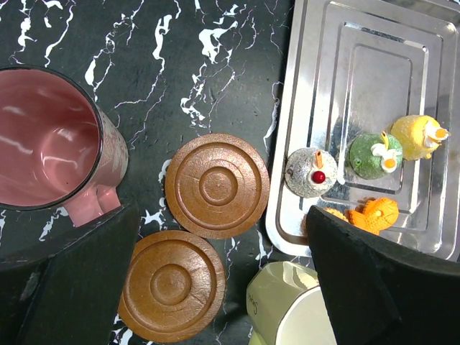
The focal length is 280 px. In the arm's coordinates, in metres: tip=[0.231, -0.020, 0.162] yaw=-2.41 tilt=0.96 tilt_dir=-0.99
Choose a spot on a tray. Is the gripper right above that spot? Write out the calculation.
Tray: at (371, 62)
Spot straight below the gripper: (194, 203)
Error right in the image ≈ 0.219 m
Error up in the image ≈ 0.173 m
Image right, in the arm's axes = (cos(yaw), sin(yaw)) = (cos(-2.41), sin(-2.41)) = (-0.744, -0.668)
Image up, in the arm's axes = (-sin(yaw), cos(yaw)) = (0.668, -0.744)
Move = error right × image right + error up × image up = 0.219 × (-0.744, -0.668) + 0.173 × (0.668, -0.744) = (-0.047, -0.275) m
Goal = tip + move = (0.231, -0.020) + (-0.047, -0.275) = (0.184, -0.295) m
Distance to move = √((-0.047)² + (-0.275)²) = 0.279 m
Lined up (within 0.02 m)? 0.279 ≥ 0.02, so no
